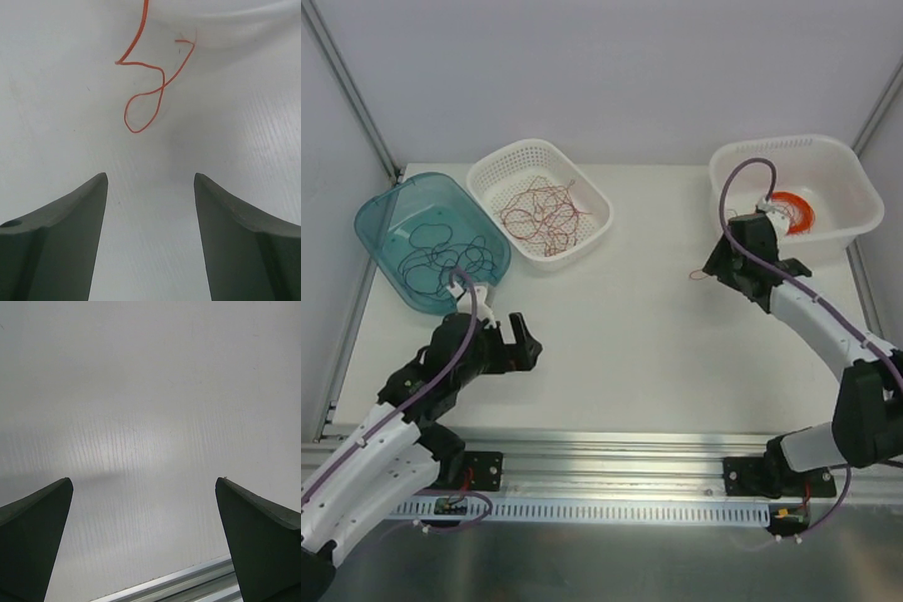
the metal rail seen at [194, 577] distance (gripper tips) (metres) ... 0.192
